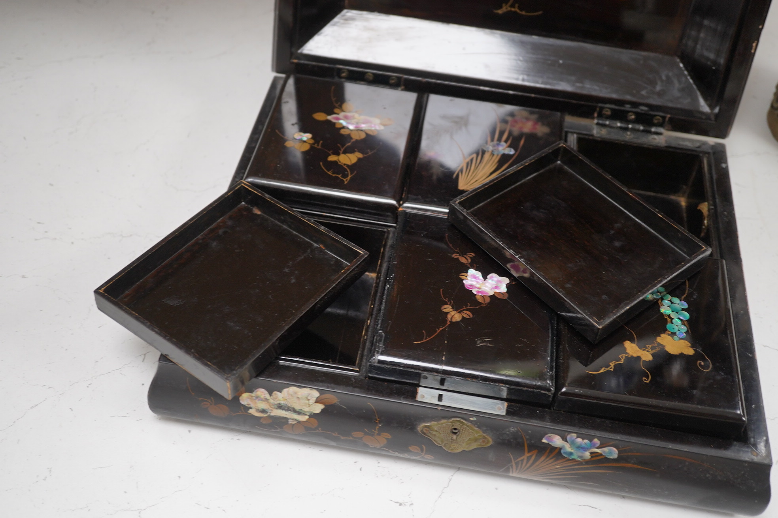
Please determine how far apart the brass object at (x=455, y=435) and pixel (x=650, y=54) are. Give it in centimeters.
About 29.0cm apart.
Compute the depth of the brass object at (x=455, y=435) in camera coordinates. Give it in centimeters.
54.7cm.
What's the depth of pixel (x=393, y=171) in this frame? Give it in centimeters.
Its depth is about 62.6cm.
